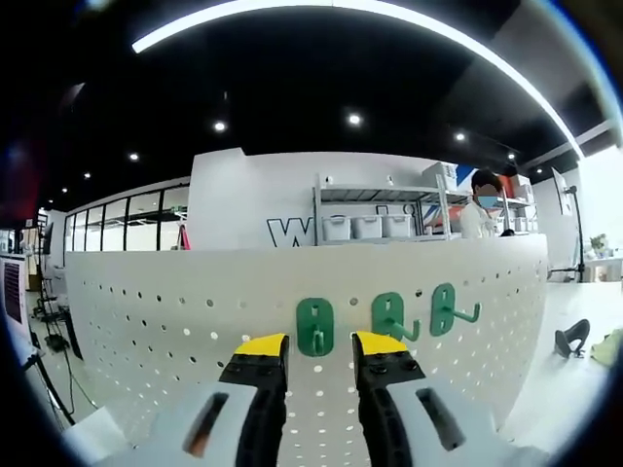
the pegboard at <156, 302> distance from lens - 0.126 m
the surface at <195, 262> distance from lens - 0.131 m
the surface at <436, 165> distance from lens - 2.299 m
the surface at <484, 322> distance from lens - 0.140 m
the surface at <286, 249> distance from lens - 0.135 m
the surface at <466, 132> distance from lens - 2.250 m
